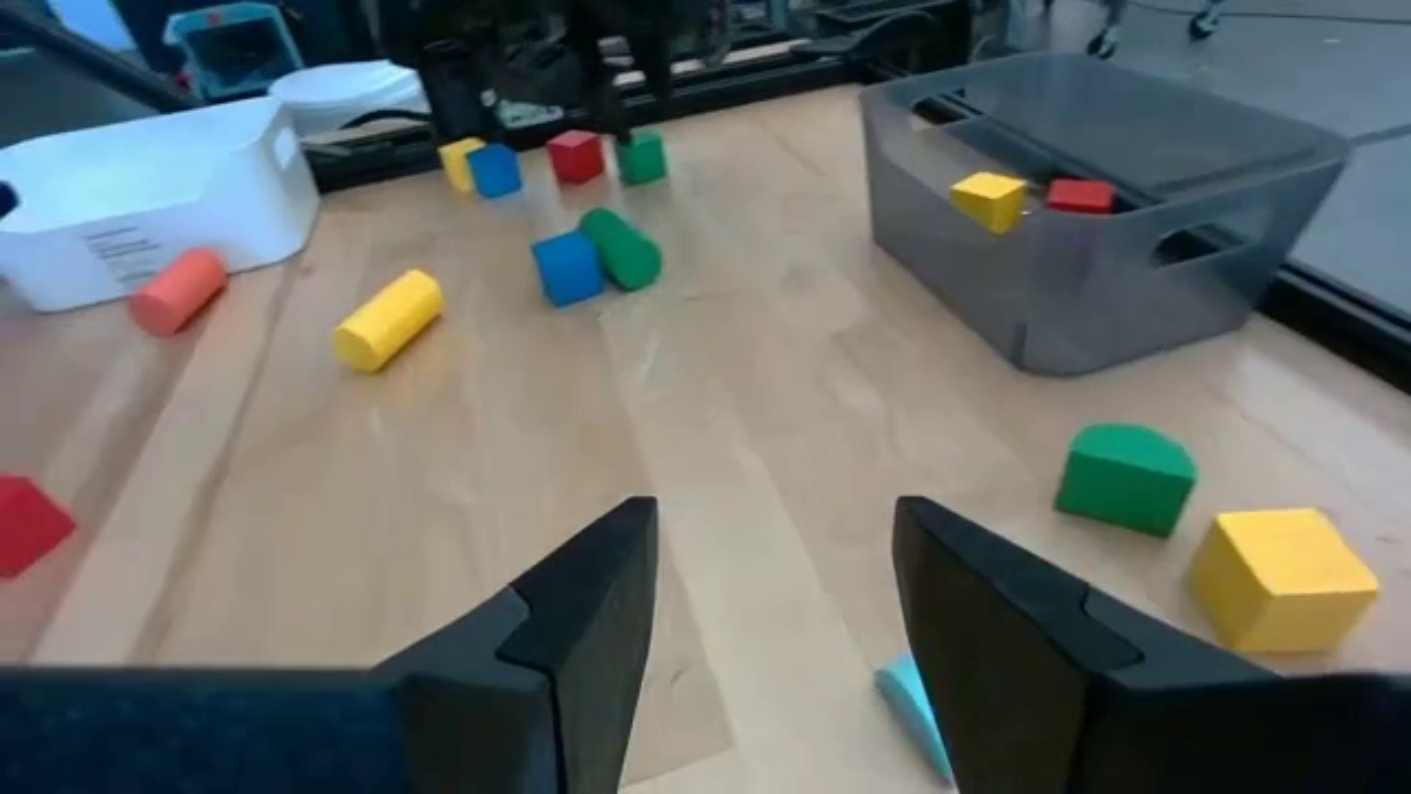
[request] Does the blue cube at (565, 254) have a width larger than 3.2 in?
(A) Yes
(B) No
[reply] B
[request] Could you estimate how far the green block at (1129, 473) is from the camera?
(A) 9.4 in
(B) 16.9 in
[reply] A
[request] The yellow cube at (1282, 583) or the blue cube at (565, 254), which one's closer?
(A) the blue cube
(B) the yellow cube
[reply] B
